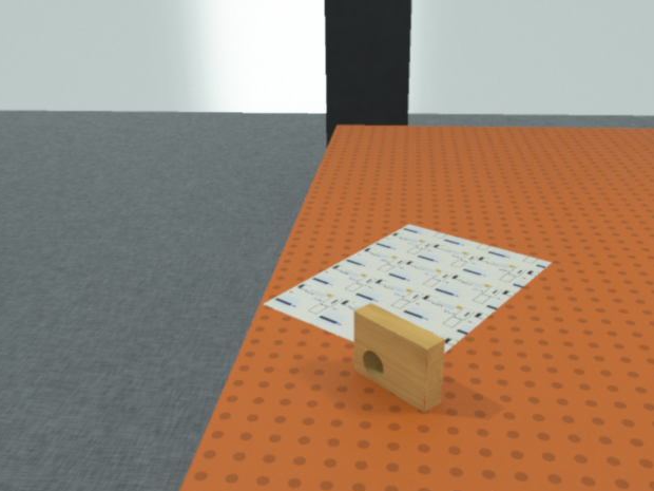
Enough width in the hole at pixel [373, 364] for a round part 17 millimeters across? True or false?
true
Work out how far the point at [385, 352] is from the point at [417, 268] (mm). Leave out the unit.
255
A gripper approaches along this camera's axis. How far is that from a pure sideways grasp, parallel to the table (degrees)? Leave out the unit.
24
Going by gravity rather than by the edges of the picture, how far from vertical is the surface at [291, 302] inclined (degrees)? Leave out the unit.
90
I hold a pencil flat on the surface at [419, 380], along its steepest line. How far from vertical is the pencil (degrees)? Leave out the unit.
0
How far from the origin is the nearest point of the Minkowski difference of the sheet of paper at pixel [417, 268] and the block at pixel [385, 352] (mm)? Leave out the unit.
17
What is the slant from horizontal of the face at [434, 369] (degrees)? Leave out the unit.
90
